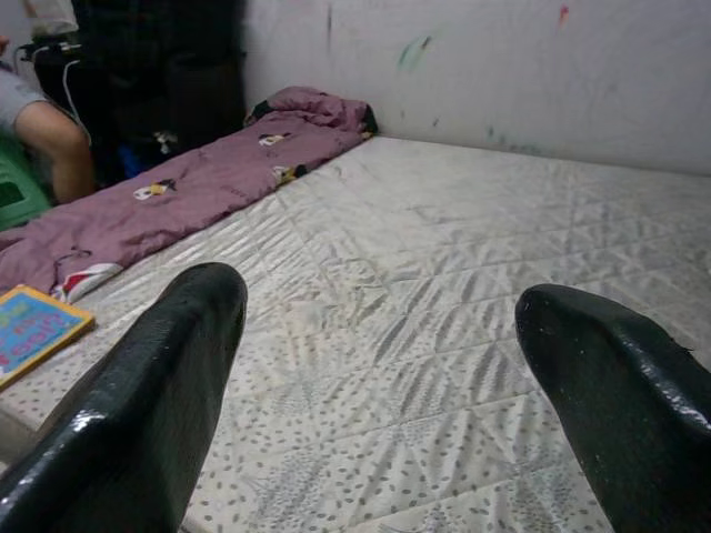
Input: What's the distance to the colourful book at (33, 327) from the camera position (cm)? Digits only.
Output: 70
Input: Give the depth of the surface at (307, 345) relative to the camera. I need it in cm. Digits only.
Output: 66
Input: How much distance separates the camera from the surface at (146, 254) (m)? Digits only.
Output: 0.90
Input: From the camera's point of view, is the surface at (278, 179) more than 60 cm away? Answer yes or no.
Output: yes
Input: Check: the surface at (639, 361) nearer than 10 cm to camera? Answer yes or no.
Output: yes
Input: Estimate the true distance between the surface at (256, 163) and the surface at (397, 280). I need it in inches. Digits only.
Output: 26
